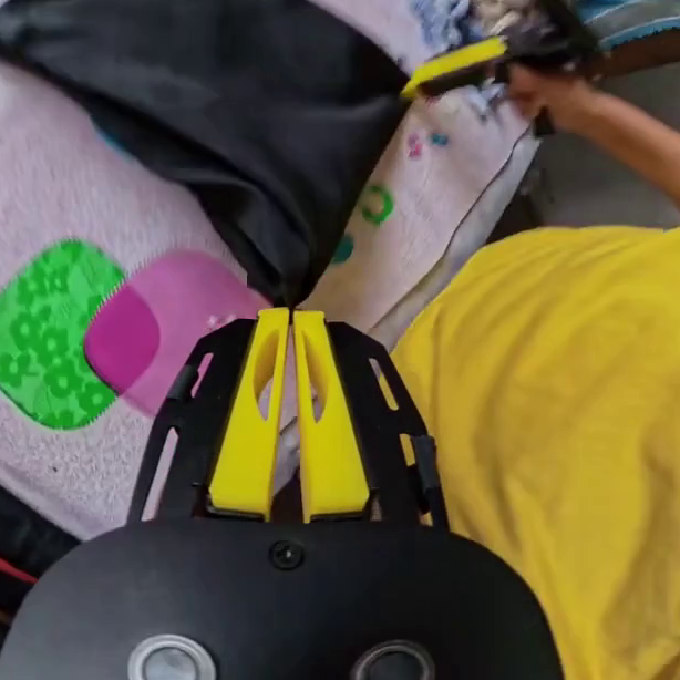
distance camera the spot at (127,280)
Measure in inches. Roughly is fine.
8 in

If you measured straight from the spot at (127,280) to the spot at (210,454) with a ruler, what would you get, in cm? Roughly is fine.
21 cm

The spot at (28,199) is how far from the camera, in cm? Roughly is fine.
15 cm

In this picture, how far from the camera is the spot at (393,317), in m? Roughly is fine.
0.35 m

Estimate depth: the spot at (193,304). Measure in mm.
236 mm

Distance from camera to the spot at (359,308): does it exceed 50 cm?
no

